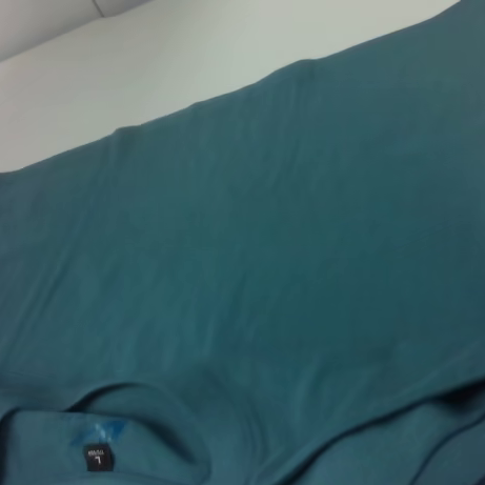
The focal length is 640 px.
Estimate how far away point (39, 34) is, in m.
1.01
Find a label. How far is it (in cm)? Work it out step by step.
Location: (99, 458)
Edges: (98, 443), (98, 470)
Apparent span = 470 - 443 = 27 px
Real span: about 1.4 cm
Depth = focal length * real span / apparent span = 640 * 1.4 / 27 = 33.2 cm
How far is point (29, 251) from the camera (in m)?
0.55
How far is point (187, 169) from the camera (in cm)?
53.0
